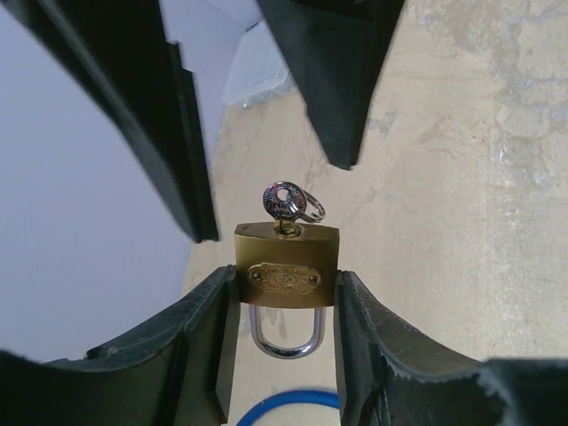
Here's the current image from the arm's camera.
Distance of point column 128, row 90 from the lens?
Approximately 8.7cm
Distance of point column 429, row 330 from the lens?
Approximately 27.8cm
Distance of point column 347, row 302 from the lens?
Approximately 10.6cm
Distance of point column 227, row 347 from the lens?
Approximately 11.4cm
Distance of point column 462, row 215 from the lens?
Approximately 28.3cm
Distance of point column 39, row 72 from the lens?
Approximately 63.0cm
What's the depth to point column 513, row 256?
Approximately 24.4cm
